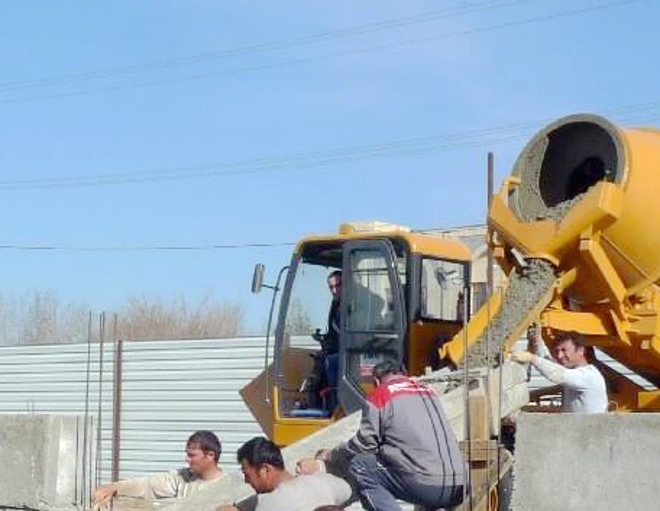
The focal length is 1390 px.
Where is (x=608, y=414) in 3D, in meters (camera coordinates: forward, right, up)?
(6.65, 1.31, -0.75)

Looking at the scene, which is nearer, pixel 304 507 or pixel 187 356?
pixel 304 507

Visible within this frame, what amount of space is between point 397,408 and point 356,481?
0.55 metres

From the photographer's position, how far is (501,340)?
8.54m

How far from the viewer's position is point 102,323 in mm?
13279

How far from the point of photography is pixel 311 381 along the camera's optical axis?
11040 millimetres

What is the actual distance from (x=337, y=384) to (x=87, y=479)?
2291mm

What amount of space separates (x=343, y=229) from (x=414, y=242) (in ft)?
2.40

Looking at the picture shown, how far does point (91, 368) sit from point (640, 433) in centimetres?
1427

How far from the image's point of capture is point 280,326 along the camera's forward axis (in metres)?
11.1

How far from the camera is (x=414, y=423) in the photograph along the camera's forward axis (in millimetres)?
7577

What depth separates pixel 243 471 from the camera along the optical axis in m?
6.81

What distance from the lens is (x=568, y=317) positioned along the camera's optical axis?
8.66 metres

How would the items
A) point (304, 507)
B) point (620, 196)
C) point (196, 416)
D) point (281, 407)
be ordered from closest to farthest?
point (304, 507) < point (620, 196) < point (281, 407) < point (196, 416)

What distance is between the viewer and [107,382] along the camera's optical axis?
19899 mm

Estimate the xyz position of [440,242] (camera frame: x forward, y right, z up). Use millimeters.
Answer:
(10877, 847, 95)

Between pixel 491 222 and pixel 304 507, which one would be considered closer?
pixel 304 507

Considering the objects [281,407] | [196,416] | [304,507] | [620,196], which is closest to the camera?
[304,507]

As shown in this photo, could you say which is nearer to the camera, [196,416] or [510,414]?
[510,414]

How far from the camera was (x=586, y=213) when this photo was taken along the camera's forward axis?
27.6 feet

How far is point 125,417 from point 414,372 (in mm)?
10046

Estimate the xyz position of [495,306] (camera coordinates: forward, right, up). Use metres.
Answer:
(8.71, 1.02, -0.32)

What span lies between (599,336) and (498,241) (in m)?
0.87
